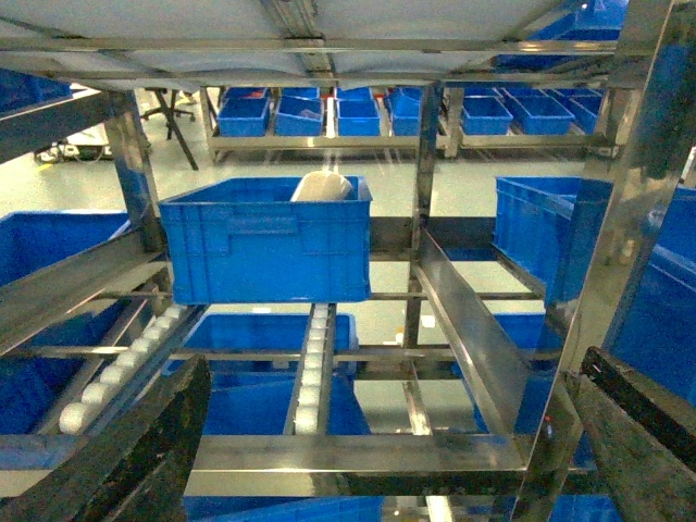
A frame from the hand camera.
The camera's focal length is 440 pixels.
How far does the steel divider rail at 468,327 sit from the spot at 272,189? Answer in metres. 0.608 metres
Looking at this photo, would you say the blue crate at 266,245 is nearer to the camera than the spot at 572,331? no
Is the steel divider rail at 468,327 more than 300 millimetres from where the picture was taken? yes
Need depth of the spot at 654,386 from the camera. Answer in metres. 0.082 metres
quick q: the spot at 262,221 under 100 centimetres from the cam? yes
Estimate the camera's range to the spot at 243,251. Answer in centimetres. 65.9 centimetres
